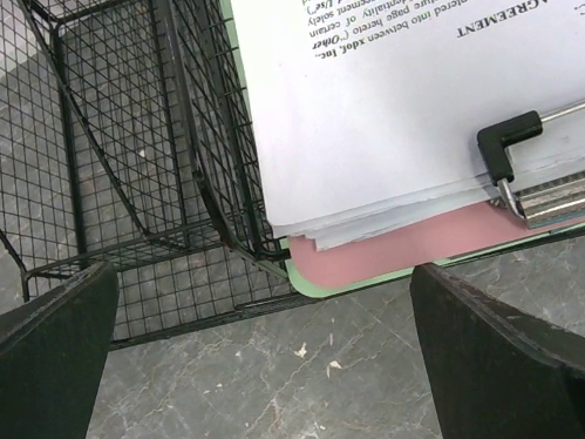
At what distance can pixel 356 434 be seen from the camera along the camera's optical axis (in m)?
0.342

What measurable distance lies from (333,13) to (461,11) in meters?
0.040

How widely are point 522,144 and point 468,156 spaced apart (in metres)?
0.014

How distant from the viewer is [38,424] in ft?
0.316

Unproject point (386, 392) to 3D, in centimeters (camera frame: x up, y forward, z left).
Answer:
(-11.6, 34.5, -6.3)

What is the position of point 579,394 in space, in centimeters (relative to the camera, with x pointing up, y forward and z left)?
(-2.4, 7.2, -4.0)

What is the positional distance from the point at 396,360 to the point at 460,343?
0.245 m

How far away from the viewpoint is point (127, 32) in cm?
43.8

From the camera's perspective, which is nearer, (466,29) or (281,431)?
(466,29)

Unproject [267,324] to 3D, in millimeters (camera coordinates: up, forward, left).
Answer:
(-76, 368, 18)

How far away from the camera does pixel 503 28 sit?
14.1cm

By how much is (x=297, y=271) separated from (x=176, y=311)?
248mm

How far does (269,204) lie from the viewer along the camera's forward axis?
0.152 metres

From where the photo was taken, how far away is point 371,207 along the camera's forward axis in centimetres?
14.6

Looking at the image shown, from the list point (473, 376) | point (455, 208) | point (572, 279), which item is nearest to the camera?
point (473, 376)

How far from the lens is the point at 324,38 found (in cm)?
16.3

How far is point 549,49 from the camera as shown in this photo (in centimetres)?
13.5

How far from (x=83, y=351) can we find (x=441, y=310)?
8.7 cm

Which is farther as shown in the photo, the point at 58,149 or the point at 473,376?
the point at 58,149

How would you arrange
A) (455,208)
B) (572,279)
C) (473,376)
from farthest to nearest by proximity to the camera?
1. (572,279)
2. (455,208)
3. (473,376)

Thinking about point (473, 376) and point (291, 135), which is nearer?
point (473, 376)

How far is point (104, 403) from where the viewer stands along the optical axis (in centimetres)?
37.8

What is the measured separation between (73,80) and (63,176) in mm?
88
